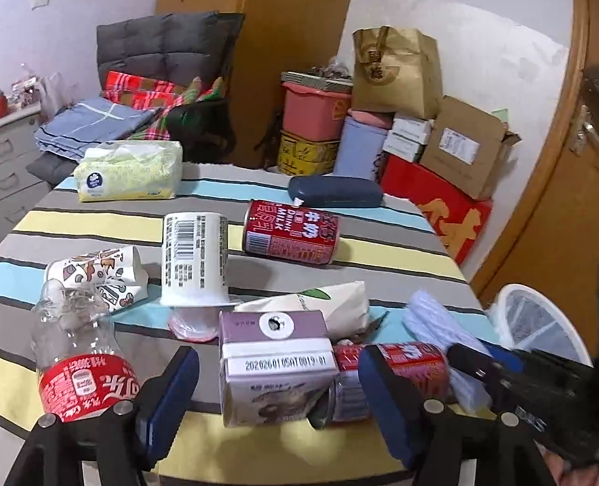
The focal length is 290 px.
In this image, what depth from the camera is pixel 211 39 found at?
1.974 feet

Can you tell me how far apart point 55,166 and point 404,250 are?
751 mm

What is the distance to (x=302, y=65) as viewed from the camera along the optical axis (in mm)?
987

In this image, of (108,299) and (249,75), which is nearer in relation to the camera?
(108,299)

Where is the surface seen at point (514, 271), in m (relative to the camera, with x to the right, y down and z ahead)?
(0.803, 0.080, 0.834)

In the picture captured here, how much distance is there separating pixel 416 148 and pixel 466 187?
204mm

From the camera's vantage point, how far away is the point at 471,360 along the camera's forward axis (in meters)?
0.154

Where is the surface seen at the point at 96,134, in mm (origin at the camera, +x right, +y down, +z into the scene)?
(-486, -285, 532)

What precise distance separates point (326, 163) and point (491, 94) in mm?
720

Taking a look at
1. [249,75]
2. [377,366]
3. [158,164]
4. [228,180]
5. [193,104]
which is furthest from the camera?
[249,75]

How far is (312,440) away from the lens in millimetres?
140

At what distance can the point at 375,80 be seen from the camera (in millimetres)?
795

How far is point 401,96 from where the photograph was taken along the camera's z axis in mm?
771

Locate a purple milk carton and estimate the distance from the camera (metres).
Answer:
[275, 367], 0.109 metres

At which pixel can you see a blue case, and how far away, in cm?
(335, 191), 38.0 cm

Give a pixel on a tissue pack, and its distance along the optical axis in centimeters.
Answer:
[129,171], 28.4 centimeters

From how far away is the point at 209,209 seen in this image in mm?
321

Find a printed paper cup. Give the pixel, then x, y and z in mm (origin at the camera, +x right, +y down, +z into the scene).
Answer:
(99, 275), at (-145, 20, 169)

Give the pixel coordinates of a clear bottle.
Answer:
[76,353]

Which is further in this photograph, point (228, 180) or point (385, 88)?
point (385, 88)

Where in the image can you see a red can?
(395, 367)

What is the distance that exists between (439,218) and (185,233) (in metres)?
0.905

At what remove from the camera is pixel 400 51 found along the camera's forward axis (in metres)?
0.690
